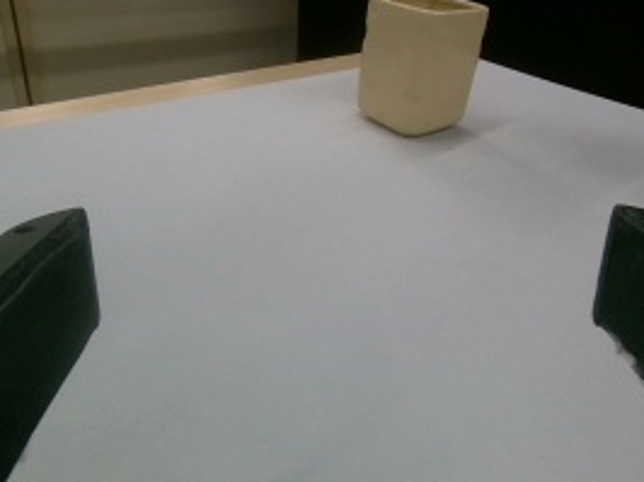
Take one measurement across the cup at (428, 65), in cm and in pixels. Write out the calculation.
Real size ≈ 9.9 cm
Opposite edges: (361, 55), (473, 72)
Size in pixels = √((473 − 361)² + (72 − 55)²) = 113 px
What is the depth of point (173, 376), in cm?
22.6
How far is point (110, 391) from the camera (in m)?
0.217
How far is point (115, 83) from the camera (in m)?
1.619
